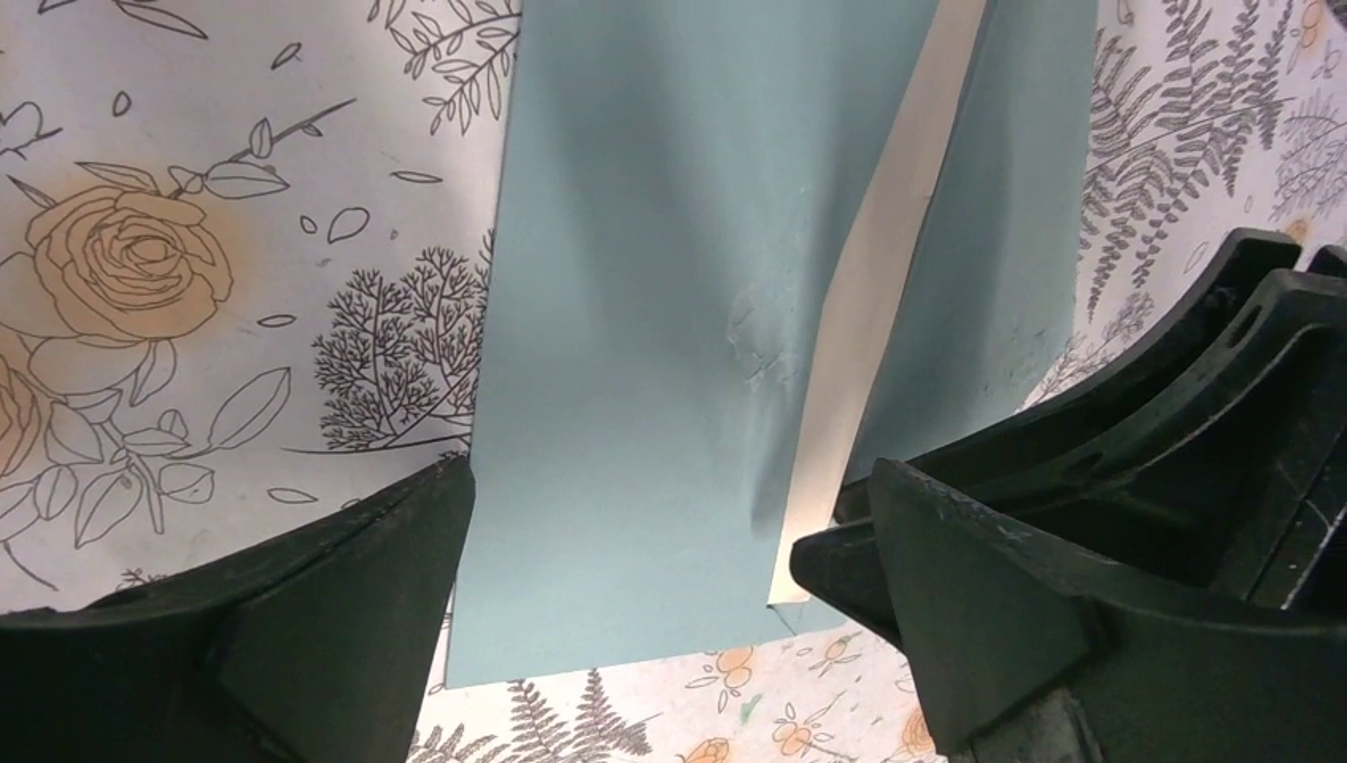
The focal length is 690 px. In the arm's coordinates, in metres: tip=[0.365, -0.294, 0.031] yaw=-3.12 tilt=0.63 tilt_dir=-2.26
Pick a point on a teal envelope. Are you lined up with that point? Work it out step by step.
Teal envelope: at (636, 318)
Where the gripper would land if it went straight down: (630, 435)
Offset right in the image ≈ 0.002 m
Offset up in the image ≈ 0.029 m
Image right, in the arm's axes = (cos(yaw), sin(yaw)) = (cos(-3.12), sin(-3.12)) = (-1.000, -0.022)
Image up, in the arm's axes = (-sin(yaw), cos(yaw)) = (0.022, -1.000)
Move = offset right × image right + offset up × image up = 0.002 × (-1.000, -0.022) + 0.029 × (0.022, -1.000) = (-0.001, -0.029) m
New position = tip + move = (0.365, -0.294) + (-0.001, -0.029) = (0.364, -0.323) m
Length of the move = √((-0.001)² + (-0.029)²) = 0.029 m
Lined up (within 0.02 m)? 0.029 ≥ 0.02, so no
